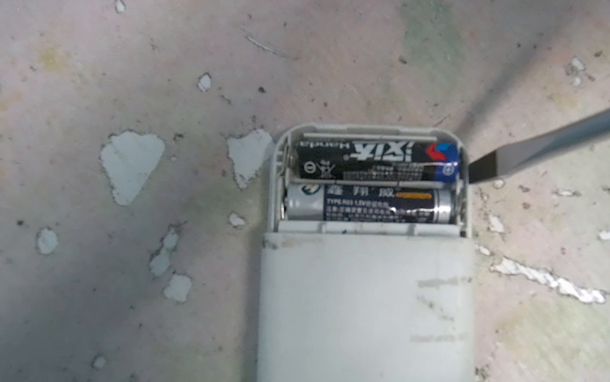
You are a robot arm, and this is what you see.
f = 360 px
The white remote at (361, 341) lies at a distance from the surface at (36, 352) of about 94 millimeters.
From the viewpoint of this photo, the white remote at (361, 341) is 81 millimeters away.
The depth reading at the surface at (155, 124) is 121 millimeters.
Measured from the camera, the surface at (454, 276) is 82 millimeters away.
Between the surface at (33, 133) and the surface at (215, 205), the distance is 59 millimeters.
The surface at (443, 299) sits 81 millimeters from the camera.
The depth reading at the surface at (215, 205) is 112 millimeters.
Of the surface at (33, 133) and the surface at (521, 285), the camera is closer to the surface at (521, 285).
